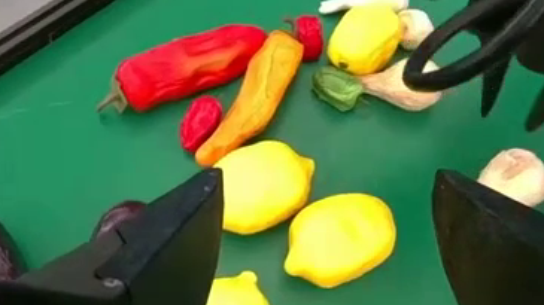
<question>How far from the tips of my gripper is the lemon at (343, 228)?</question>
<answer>The gap from the gripper tips to the lemon at (343, 228) is around 16.4 cm.</answer>
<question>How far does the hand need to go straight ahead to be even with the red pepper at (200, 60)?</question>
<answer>The red pepper at (200, 60) lies ahead of the gripper tips, along the gripper axis, by 23.6 cm.</answer>
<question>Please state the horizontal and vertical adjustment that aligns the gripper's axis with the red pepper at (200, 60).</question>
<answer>The sideways and vertical offset from the gripper's axis to the red pepper at (200, 60) is 6.9 cm left and 2.7 cm down.</answer>
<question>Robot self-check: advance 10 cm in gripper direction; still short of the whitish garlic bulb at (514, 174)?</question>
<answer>yes</answer>
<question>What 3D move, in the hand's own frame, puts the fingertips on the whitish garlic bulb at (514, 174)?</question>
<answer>The hand-frame displacement from the fingertips to the whitish garlic bulb at (514, 174) is 14.1 cm right, 9.1 cm down and 18.6 cm forward.</answer>
